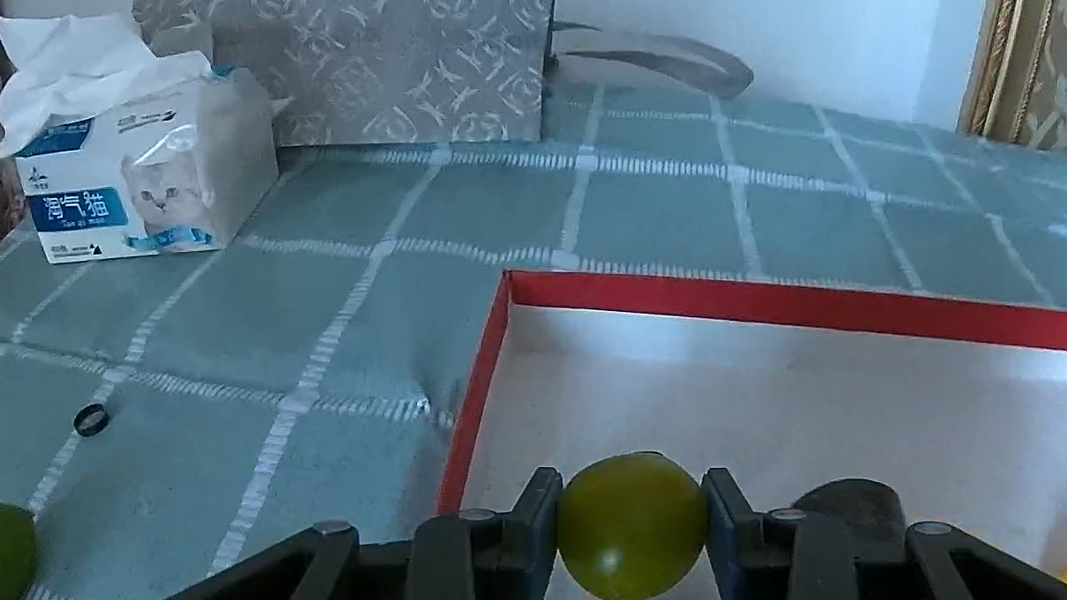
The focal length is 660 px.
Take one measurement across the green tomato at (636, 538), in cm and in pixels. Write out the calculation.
Real size ≈ 3.1 cm
Opposite edges: (610, 458), (656, 596)
Apparent size = √((656 − 610)² + (596 − 458)²) = 145 px
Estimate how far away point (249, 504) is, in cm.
17.8
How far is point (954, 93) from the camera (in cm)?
59.9
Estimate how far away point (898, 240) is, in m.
0.35
